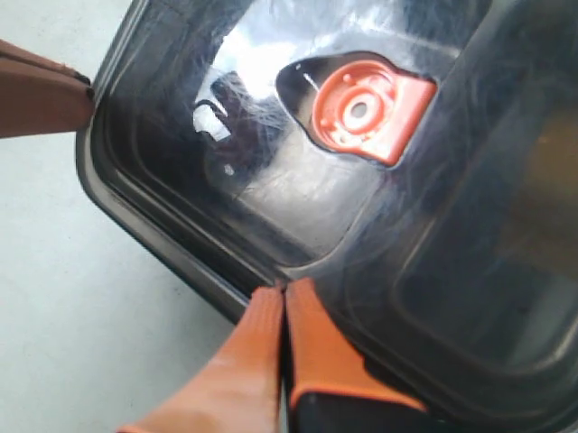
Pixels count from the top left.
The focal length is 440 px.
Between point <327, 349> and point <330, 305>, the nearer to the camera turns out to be point <327, 349>.
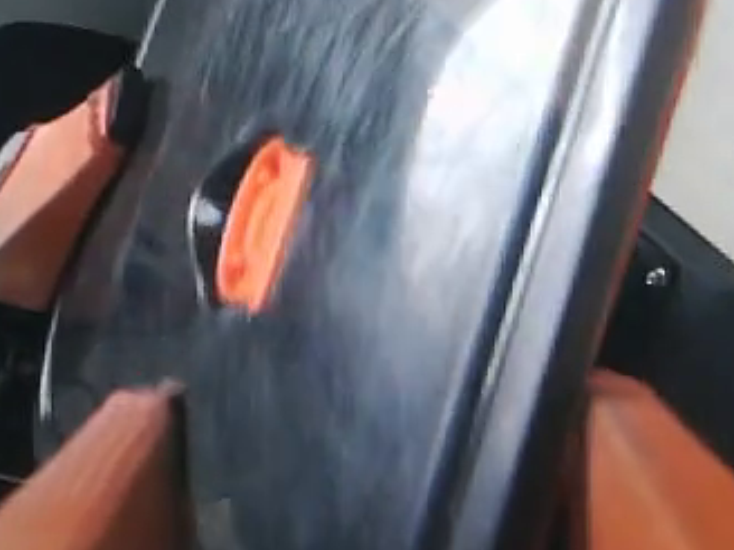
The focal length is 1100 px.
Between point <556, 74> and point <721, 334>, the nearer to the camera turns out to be point <556, 74>.
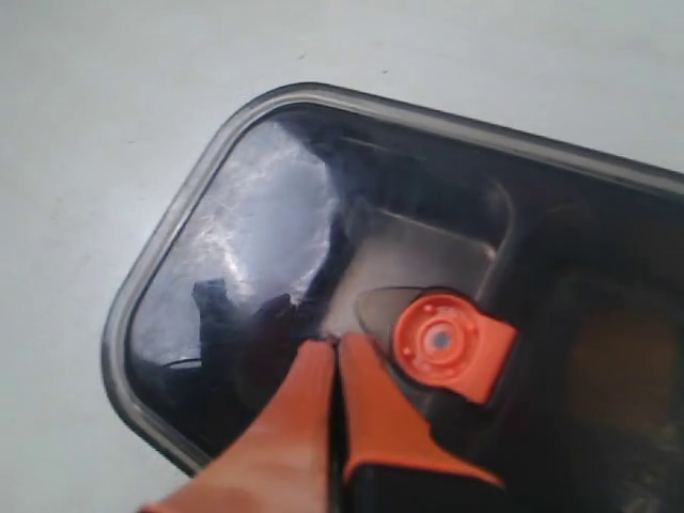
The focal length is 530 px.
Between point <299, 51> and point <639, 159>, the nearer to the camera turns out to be point <639, 159>.
